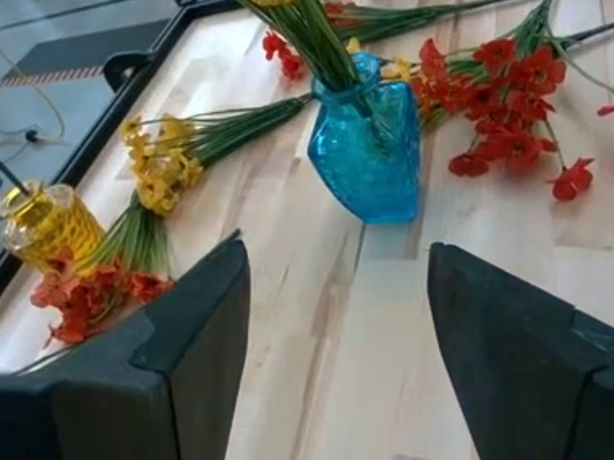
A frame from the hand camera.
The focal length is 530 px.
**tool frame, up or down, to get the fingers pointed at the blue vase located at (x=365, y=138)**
down

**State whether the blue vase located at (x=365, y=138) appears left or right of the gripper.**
right

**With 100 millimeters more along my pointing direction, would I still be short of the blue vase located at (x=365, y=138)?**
yes

